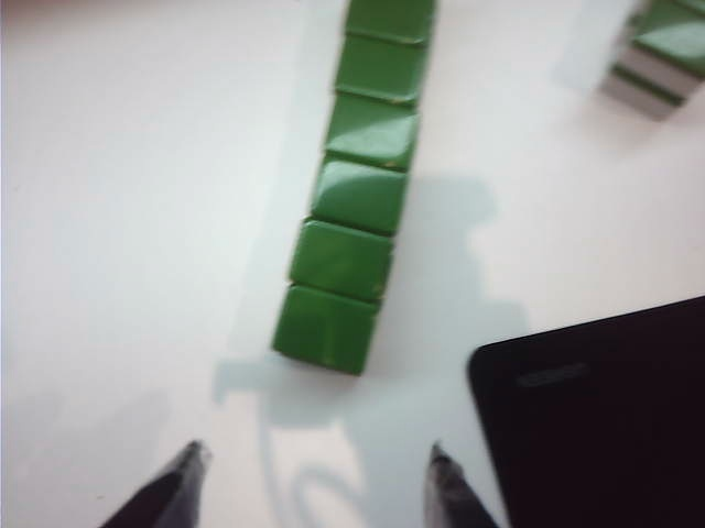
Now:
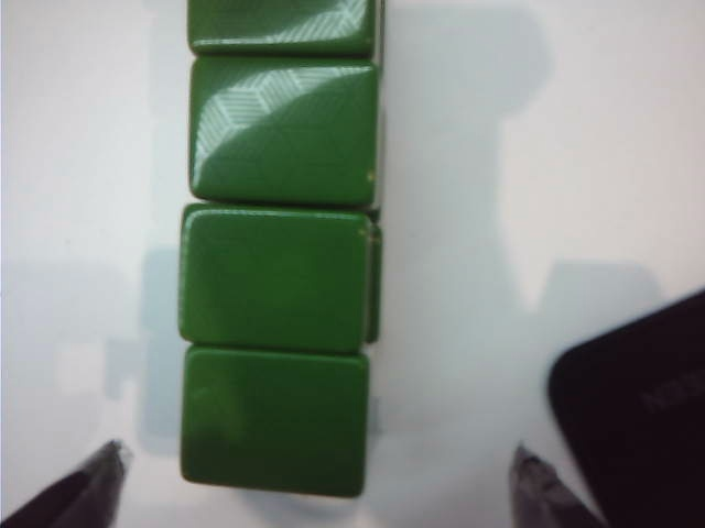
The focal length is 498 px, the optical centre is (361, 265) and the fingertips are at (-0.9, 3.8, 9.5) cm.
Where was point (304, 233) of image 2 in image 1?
[359, 241]
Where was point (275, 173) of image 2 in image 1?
[352, 211]
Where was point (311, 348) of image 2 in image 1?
[350, 295]
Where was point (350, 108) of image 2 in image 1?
[391, 190]
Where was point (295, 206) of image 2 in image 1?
[357, 228]
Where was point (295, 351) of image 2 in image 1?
[342, 296]
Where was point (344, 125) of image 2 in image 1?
[387, 197]
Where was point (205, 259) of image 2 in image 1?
[310, 243]
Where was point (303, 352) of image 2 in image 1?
[346, 297]
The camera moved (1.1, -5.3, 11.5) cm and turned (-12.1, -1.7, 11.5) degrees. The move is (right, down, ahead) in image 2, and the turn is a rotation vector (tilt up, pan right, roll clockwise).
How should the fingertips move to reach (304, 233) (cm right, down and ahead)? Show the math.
In image 1: (359, 241)
Lens distortion: small
Corrected for the turn = (359, 241) rotated by (12.1, 1.7, -11.5) degrees = (358, 133)
Shift in y = 133 − 233 = -100 px
Pixels from centre = 133 − 265 = -132 px
Depth = (focal length × move down − pixels from centre × move ahead) ÷ shift = (498 × (-5.3) − (-132) × 11.5) ÷ (-100) = (-2639.4 − (-1518)) ÷ (-100) = -1121.4 ÷ (-100) = 11.2 cm
Right of the camera = (x − centre x) × depth ÷ focal length = (304 − 361) × 11.2 ÷ 498 = -1.3 cm
Down from the camera = (y − centre y) × depth ÷ focal length = (233 − 265) × 11.2 ÷ 498 = -0.7 cm
From the fingertips = (right, down, depth) − fingertips = (-1.3, -0.7, 11.2) − (-0.9, 3.8, 9.5) = (-0.4, -4.5, 1.7) cm
Between the fingers? no
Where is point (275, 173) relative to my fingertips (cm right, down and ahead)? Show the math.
In image 1: (352, 211)
Lens distortion: small
Corrected for the turn = (352, 211) rotated by (12.1, 1.7, -11.5) degrees = (345, 103)
Shift in x = 345 − 275 = 70 px
Pixels from centre = 345 − 361 = -16 px
Depth = (focal length × move right − pixels from centre × move ahead) ÷ shift = (498 × 1.1 − (-16) × 11.5) ÷ 70 = (547.8 − (-184)) ÷ 70 = 731.8 ÷ 70 = 10.5 cm
Right of the camera = (x − centre x) × depth ÷ focal length = (275 − 361) × 10.5 ÷ 498 = -1.8 cm
Down from the camera = (y − centre y) × depth ÷ focal length = (173 − 265) × 10.5 ÷ 498 = -1.9 cm
From the fingertips = (right, down, depth) − fingertips = (-1.8, -1.9, 10.5) − (-0.9, 3.8, 9.5) = (-0.9, -5.7, 1.0) cm
Between the fingers? no
